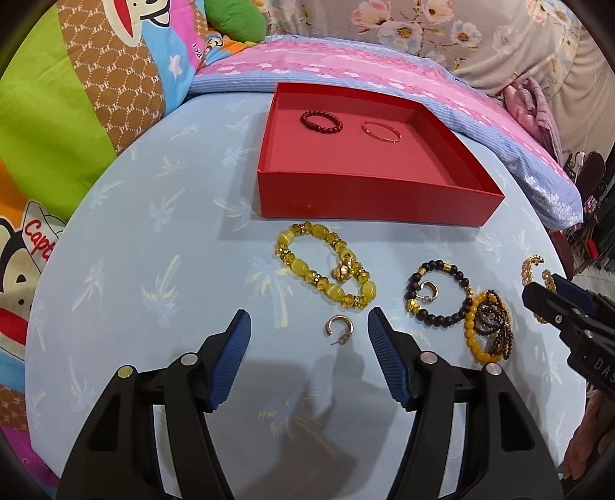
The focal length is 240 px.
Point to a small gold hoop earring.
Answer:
(340,325)

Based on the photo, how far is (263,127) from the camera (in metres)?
0.291

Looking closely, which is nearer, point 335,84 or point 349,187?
point 349,187

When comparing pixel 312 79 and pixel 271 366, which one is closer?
pixel 271 366

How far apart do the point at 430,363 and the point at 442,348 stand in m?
0.098

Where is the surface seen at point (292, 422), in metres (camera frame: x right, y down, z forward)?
(-0.009, 0.101, 0.112)

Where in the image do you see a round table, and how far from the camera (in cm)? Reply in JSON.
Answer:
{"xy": [146, 239], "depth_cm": 17.4}

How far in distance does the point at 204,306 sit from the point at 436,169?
308 mm

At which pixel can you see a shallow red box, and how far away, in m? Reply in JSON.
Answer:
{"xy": [369, 200], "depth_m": 0.181}

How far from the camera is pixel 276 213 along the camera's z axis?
18.9 cm

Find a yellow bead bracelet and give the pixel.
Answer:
(304, 265)

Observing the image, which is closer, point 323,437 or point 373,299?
point 323,437

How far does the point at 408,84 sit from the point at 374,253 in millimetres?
526

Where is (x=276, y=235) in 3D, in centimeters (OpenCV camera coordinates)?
(-2.5, -1.2, 18.8)

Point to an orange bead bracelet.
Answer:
[475, 331]

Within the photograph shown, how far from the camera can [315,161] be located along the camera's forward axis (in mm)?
246

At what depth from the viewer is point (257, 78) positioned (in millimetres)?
359

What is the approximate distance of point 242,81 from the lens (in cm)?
36.1

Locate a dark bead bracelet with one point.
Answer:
(438, 294)

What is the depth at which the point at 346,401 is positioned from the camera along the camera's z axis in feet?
0.399

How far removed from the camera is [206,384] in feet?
0.211

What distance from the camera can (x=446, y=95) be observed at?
1.531ft

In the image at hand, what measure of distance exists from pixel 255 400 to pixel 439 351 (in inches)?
5.14
